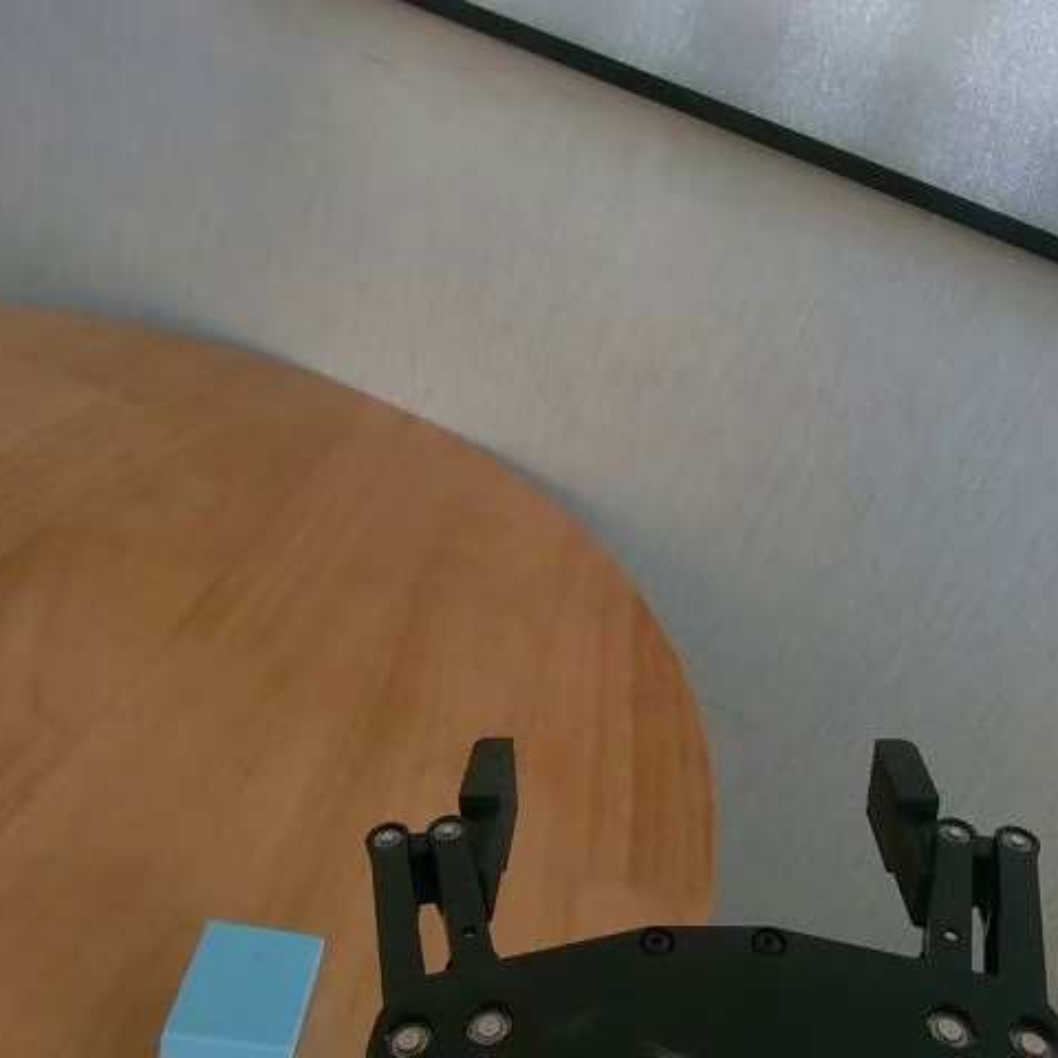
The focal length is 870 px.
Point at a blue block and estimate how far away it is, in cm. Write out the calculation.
Location: (243, 1001)
Endpoints: (181, 987), (305, 1007)
Size in the image = sqrt((305 - 181)^2 + (1007 - 987)^2) = 126 px
Actual size: about 3.0 cm
Distance from the camera = focal length * actual size / size in the image = 870 * 3.0 / 126 = 20.7 cm
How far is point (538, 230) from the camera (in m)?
0.525
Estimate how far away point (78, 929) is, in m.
0.240
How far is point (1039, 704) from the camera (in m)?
0.561
